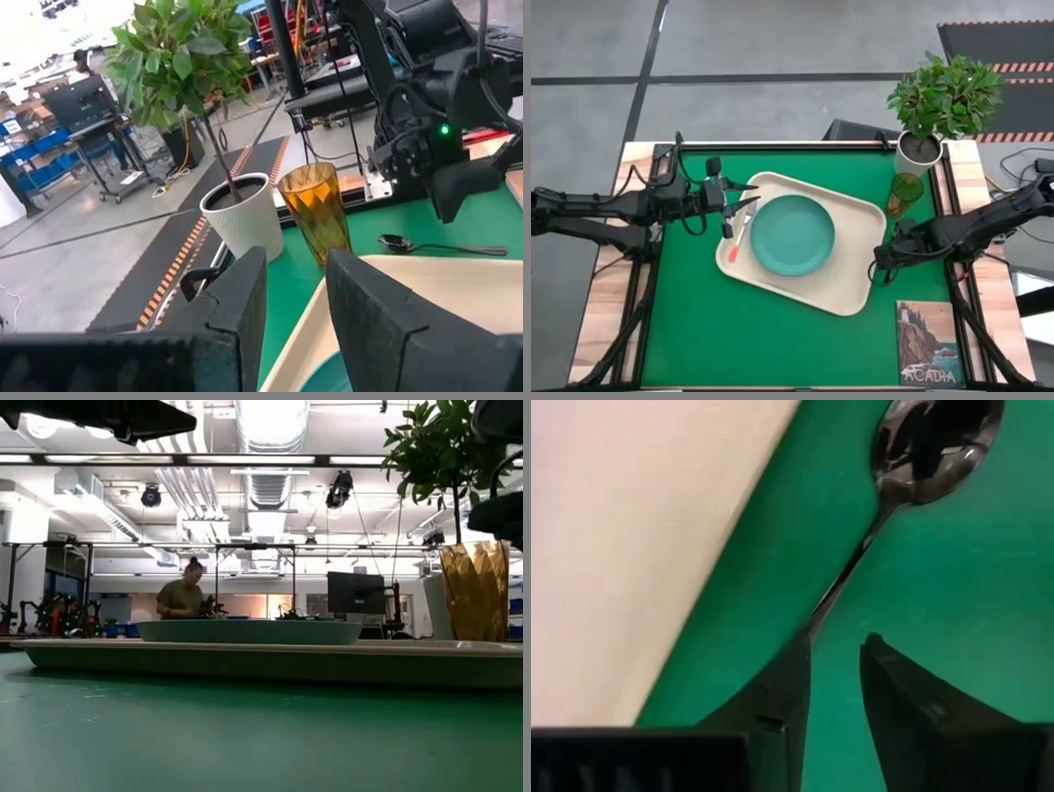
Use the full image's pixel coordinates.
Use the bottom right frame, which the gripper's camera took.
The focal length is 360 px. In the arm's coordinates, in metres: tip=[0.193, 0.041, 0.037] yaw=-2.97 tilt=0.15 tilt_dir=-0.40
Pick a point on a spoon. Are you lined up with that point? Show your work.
Spoon: pixel (926, 449)
Spot straight below the gripper: (846, 606)
Offset right in the picture ≈ 0.028 m
Offset up in the picture ≈ 0.064 m
Picture right, in the arm's axes = (cos(yaw), sin(yaw)) = (cos(-2.97), sin(-2.97)) = (-0.985, -0.171)
Picture up, in the arm's axes = (-sin(yaw), cos(yaw)) = (0.171, -0.985)
Move = offset right × picture right + offset up × picture up = 0.028 × (-0.985, -0.171) + 0.064 × (0.171, -0.985) = (-0.017, -0.068) m
Target = tip + move = (0.193, 0.041) + (-0.017, -0.068) = (0.176, -0.027) m
Distance to move = √((-0.017)² + (-0.068)²) = 0.070 m
Lined up (within 0.02 m)? 0.070 ≥ 0.02, so no
